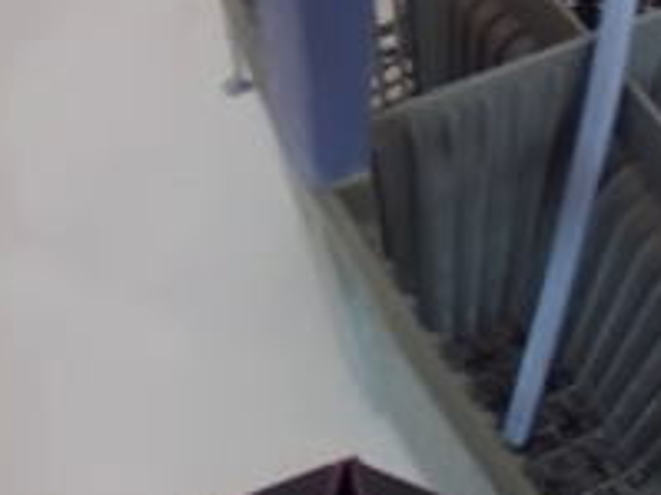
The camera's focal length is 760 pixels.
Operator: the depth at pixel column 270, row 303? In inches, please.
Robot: 9.5
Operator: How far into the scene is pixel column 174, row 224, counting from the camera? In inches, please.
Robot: 10.2
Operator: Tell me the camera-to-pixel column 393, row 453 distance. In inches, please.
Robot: 8.3
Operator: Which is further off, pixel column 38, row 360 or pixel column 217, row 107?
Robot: pixel column 217, row 107
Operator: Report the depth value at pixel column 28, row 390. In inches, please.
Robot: 9.3
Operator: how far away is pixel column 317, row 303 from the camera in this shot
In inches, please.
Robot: 9.4
